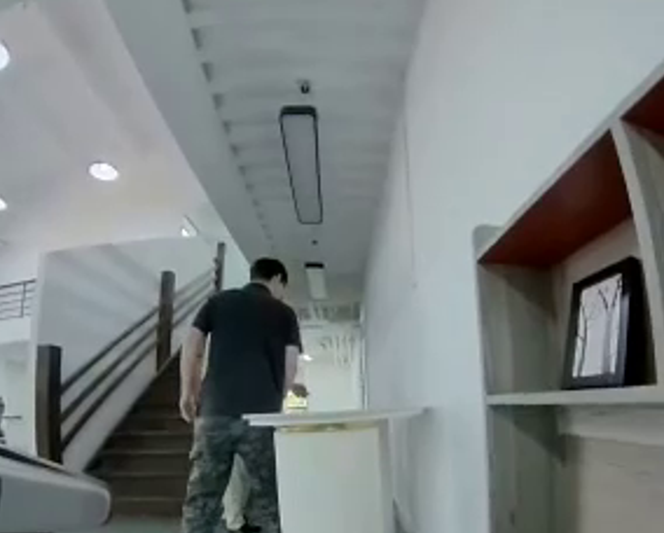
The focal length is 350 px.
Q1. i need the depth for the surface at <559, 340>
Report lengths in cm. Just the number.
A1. 44.9

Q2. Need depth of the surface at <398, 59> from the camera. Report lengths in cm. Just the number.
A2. 195.4

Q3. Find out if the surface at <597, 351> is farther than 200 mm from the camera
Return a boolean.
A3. true

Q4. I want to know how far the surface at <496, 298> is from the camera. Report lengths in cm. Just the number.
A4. 48.3

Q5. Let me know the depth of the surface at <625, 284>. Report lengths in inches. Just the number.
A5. 12.5

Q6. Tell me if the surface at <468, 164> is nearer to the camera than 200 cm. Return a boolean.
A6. true

